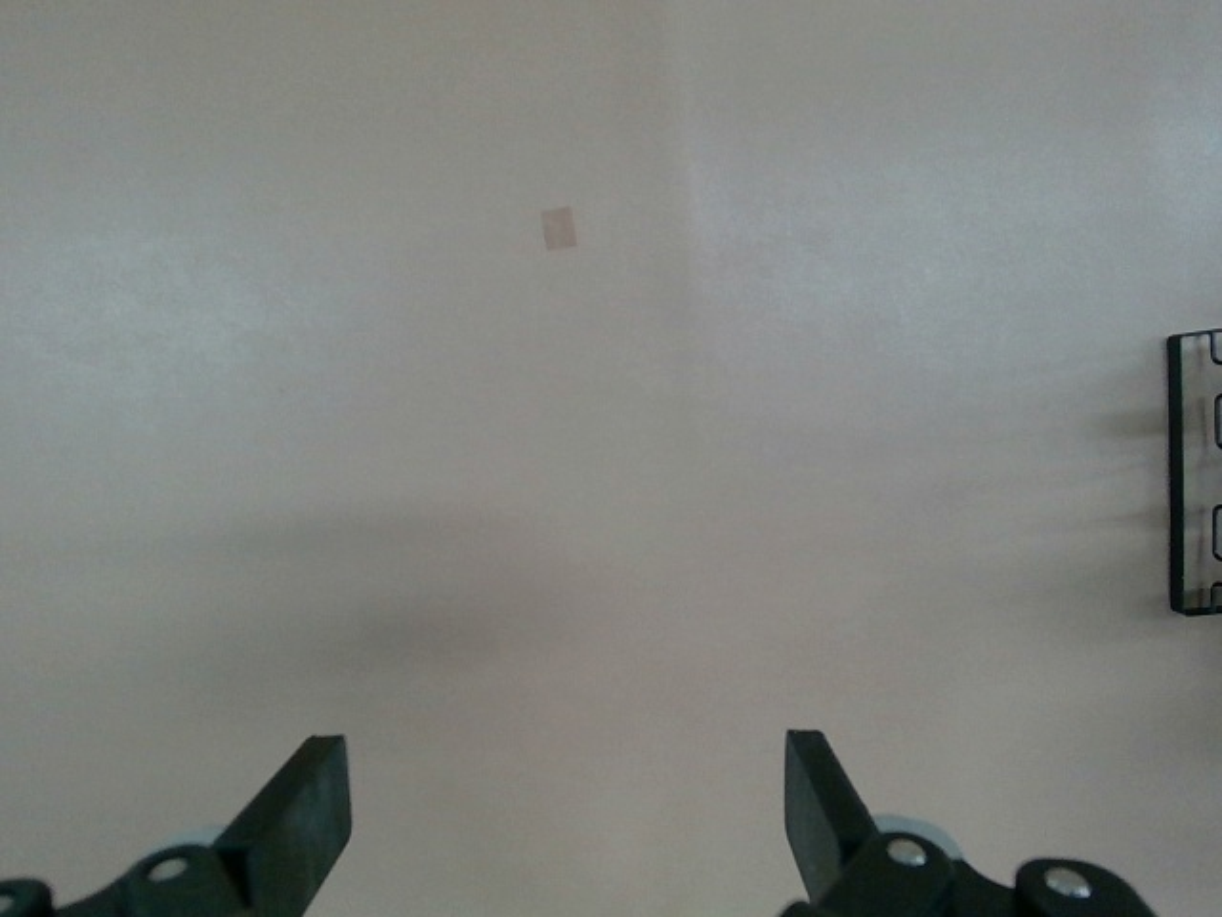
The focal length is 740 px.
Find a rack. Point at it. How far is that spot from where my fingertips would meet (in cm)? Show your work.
Where the fingertips would meet: at (570, 746), depth ≈ 16.4 cm
Rack: at (1194, 469), depth ≈ 58.2 cm
Forward = object depth - fingertip depth = 58.2 - 16.4 = 41.8 cm
Right of the fingertips ≈ 46.9 cm
Down from the fingertips ≈ -6.1 cm
Straight-line distance = √(forward² + right² + down²) = √(41.8² + 46.9² + (-6.1)²) = 63.1 cm
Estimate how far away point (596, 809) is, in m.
0.628
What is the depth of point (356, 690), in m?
0.616
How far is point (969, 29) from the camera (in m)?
0.542
